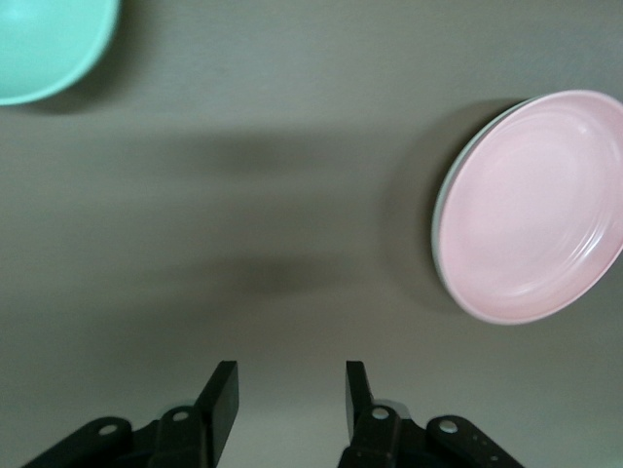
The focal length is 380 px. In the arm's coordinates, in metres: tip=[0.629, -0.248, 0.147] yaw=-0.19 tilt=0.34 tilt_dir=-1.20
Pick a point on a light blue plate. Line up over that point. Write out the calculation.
Light blue plate: pixel (53, 39)
Where the gripper would land: (265, 248)
Error right in the image ≈ -0.114 m
Error up in the image ≈ 0.149 m
Image right, in the arm's axes = (cos(yaw), sin(yaw)) = (cos(-0.19), sin(-0.19)) = (0.982, -0.189)
Image up, in the arm's axes = (-sin(yaw), cos(yaw)) = (0.189, 0.982)
Move = error right × image right + error up × image up = -0.114 × (0.982, -0.189) + 0.149 × (0.189, 0.982) = (-0.084, 0.168) m
New position = tip + move = (0.629, -0.248) + (-0.084, 0.168) = (0.545, -0.080) m
Length of the move = √((-0.084)² + 0.168²) = 0.188 m
Lined up to begin with (within 0.02 m)? 0.188 ≥ 0.02, so no
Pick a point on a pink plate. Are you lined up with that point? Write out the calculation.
Pink plate: pixel (529, 216)
Where the gripper would land: (265, 248)
Error right in the image ≈ 0.232 m
Error up in the image ≈ 0.009 m
Image right, in the arm's axes = (cos(yaw), sin(yaw)) = (cos(-0.19), sin(-0.19)) = (0.982, -0.189)
Image up, in the arm's axes = (-sin(yaw), cos(yaw)) = (0.189, 0.982)
Move = error right × image right + error up × image up = 0.232 × (0.982, -0.189) + 0.009 × (0.189, 0.982) = (0.230, -0.035) m
New position = tip + move = (0.629, -0.248) + (0.230, -0.035) = (0.859, -0.283) m
Length of the move = √(0.230² + (-0.035)²) = 0.233 m
Lined up (within 0.02 m)? 0.233 ≥ 0.02, so no
